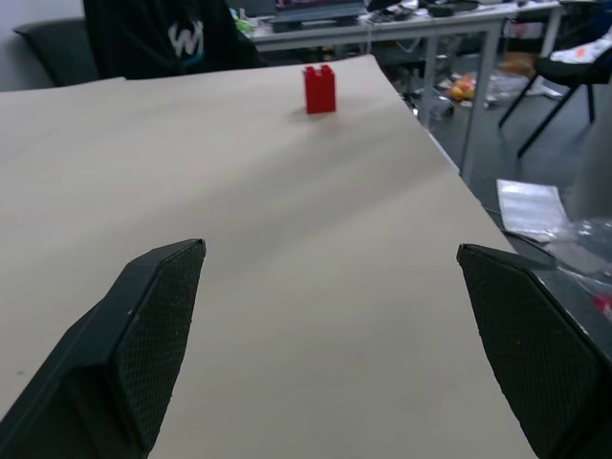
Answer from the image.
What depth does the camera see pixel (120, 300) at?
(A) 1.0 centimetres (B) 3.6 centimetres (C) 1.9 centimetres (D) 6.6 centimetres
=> D
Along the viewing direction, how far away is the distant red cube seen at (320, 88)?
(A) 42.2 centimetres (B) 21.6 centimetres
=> A
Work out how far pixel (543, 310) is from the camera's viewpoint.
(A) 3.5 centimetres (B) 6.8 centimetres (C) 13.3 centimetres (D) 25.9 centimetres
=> B
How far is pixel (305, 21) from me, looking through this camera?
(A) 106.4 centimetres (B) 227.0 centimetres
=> A
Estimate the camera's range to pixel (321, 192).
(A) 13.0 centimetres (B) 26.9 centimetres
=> B
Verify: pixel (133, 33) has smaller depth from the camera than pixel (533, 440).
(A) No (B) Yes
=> A
